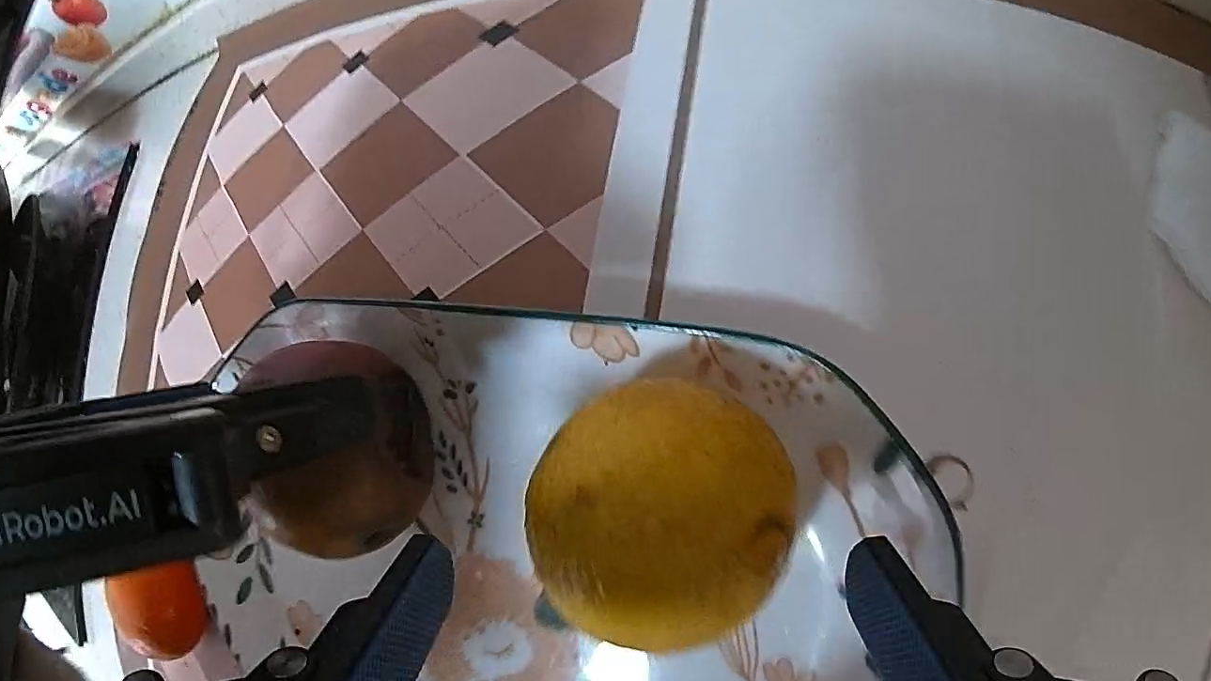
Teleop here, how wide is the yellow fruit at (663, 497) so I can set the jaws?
5.3 cm, roughly.
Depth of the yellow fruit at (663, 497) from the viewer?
About 10.1 cm.
